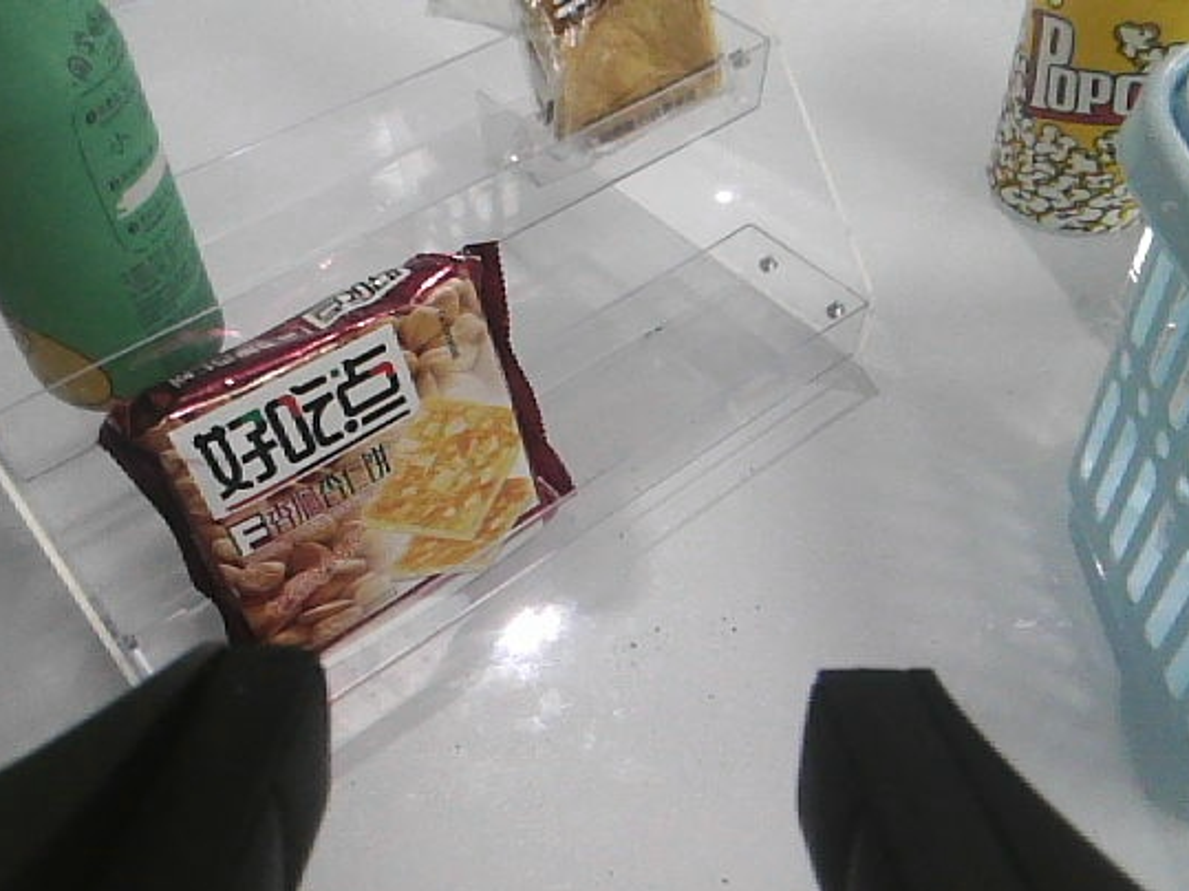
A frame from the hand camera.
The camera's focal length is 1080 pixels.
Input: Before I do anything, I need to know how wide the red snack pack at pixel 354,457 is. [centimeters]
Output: 13.5 centimeters
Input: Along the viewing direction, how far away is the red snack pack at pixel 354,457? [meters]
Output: 0.369 meters
